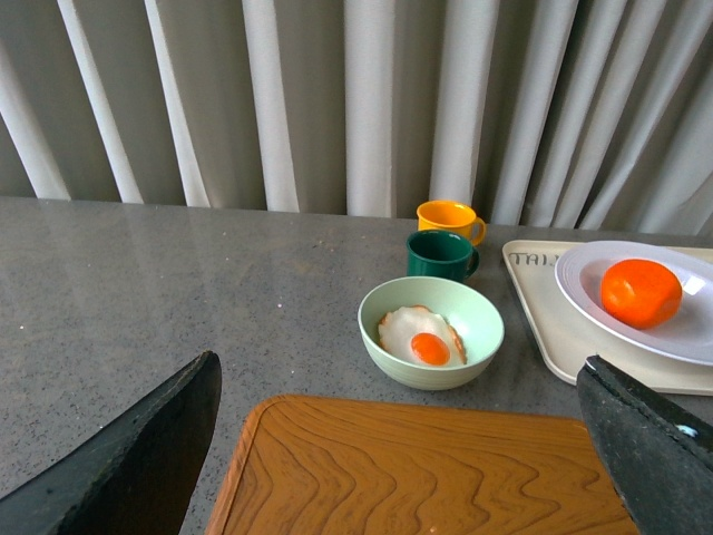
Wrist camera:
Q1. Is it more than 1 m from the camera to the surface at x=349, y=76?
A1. Nope

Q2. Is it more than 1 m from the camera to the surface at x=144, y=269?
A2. Nope

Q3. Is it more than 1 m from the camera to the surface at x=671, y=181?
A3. Nope

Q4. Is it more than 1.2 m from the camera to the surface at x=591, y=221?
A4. Nope

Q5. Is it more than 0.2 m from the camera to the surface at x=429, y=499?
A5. Yep

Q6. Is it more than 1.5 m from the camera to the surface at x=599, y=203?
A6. Nope

